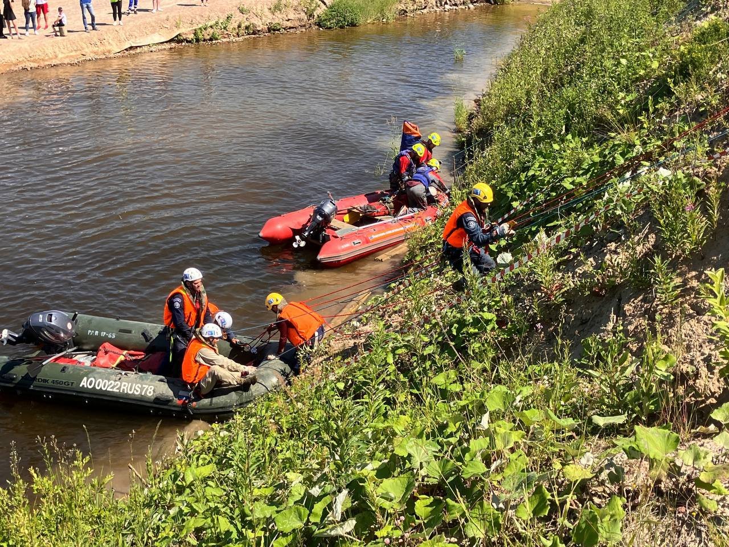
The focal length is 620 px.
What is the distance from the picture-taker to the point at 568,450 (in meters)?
3.54

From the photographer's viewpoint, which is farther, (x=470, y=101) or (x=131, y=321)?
(x=470, y=101)

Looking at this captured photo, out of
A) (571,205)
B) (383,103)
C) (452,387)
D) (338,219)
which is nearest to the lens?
(452,387)

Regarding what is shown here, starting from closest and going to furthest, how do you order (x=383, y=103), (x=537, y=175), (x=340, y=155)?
(x=537, y=175), (x=340, y=155), (x=383, y=103)

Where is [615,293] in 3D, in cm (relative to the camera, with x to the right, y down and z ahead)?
(230, 18, 571)

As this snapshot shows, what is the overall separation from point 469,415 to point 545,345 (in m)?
1.86

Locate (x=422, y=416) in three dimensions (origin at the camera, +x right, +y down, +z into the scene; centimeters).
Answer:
(43, 106, 461)

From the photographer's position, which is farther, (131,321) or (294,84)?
(294,84)

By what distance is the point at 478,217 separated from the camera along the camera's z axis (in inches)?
310

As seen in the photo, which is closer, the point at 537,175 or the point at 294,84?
the point at 537,175

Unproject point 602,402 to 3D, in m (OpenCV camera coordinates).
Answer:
(1.59, 0.86, 4.14)

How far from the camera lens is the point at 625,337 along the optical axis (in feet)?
16.9

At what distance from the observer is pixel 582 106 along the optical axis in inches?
406

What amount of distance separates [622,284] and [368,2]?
104 ft

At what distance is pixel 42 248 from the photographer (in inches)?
480

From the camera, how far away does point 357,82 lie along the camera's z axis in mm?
23750

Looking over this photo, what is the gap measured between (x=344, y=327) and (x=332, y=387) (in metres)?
2.68

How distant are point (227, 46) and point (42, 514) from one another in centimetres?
2671

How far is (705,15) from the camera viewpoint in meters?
11.2

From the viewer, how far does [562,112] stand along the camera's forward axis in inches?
418

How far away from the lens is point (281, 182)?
15.6 meters

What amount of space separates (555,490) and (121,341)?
7.53 m

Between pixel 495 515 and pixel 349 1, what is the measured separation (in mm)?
33315
